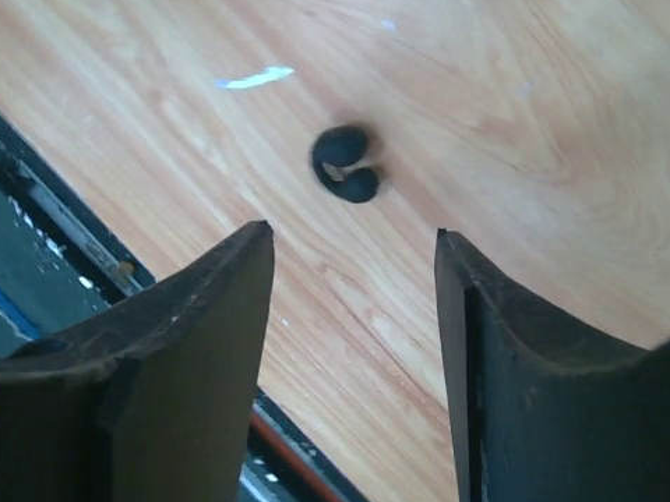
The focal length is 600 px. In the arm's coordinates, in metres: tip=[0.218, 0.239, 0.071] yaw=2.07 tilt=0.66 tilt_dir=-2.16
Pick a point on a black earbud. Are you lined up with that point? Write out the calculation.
Black earbud: at (342, 144)
Going straight down, the gripper lands at: (418, 173)
Gap right in the image ≈ -0.025 m
Gap up in the image ≈ 0.009 m
Image right, in the arm's axes = (cos(yaw), sin(yaw)) = (cos(2.07), sin(2.07)) = (-0.479, 0.878)
Image up, in the arm's axes = (-sin(yaw), cos(yaw)) = (-0.878, -0.479)
Move = gap right * image right + gap up * image up = -0.025 * (-0.479, 0.878) + 0.009 * (-0.878, -0.479) = (0.004, -0.026) m
Target = tip + move = (0.218, 0.239) + (0.004, -0.026) = (0.222, 0.213) m
Distance to move = sqrt(0.004^2 + (-0.026)^2) = 0.026 m
Lined up (within 0.02 m)? 0.026 >= 0.02, so no
